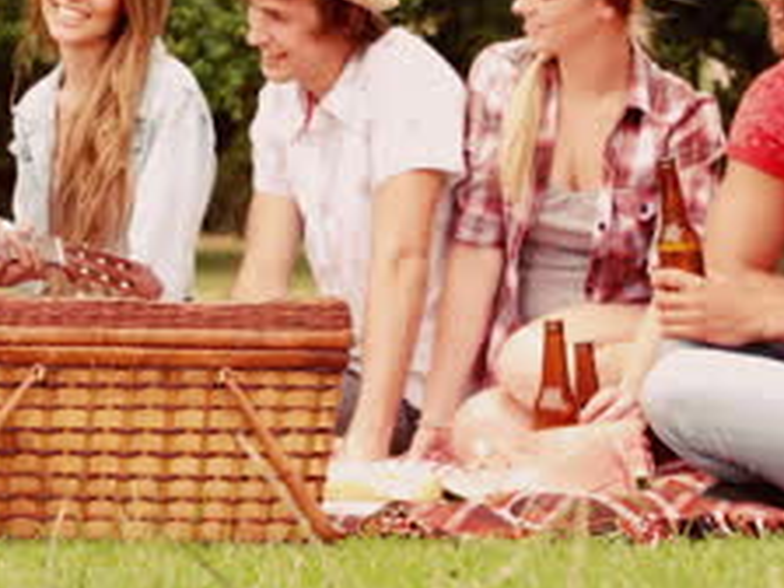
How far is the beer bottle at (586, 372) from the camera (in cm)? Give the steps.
Opposite edges: (580, 341), (584, 408)
Real size: about 17.5 cm
Apparent size = sqrt((584 - 580)^2 + (408 - 341)^2) = 67 px
Focal length: about 2330 px
Depth = focal length * real size / apparent size = 2330 * 17.5 / 67 = 608.6 cm
